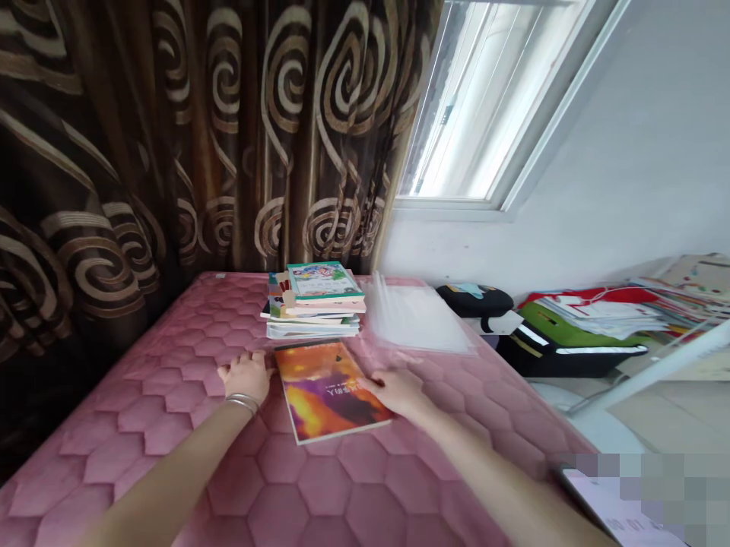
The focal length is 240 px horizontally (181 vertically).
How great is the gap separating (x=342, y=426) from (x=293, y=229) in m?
0.701

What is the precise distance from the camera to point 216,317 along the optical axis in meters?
0.561

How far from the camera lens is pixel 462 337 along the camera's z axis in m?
0.633

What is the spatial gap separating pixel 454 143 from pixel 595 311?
1.208 meters

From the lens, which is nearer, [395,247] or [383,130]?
[383,130]

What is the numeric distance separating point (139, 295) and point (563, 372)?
6.338 ft

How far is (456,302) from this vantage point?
116.9 centimetres

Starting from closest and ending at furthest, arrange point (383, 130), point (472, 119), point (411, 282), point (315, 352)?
point (315, 352) → point (383, 130) → point (411, 282) → point (472, 119)

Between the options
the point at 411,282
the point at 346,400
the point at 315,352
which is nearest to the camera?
the point at 346,400

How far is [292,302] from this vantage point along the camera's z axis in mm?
485

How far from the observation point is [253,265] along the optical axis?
82.5 centimetres

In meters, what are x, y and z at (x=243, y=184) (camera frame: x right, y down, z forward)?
(-0.369, -0.367, 0.669)

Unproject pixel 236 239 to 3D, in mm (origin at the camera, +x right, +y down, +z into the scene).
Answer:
(-450, -160, 766)

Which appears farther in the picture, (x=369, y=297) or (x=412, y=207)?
(x=412, y=207)

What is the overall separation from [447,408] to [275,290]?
0.467 metres

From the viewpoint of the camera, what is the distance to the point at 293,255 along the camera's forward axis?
86.3 cm

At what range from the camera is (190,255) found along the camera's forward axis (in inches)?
23.90

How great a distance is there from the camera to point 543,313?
1463 mm

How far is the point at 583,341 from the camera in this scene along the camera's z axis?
1378mm

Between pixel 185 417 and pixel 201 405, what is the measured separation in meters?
0.028

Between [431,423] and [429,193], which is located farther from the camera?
[429,193]

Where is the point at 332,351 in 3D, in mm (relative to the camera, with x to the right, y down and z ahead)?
(-70, 218, 505)

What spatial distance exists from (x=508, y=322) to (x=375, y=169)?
1.035 metres
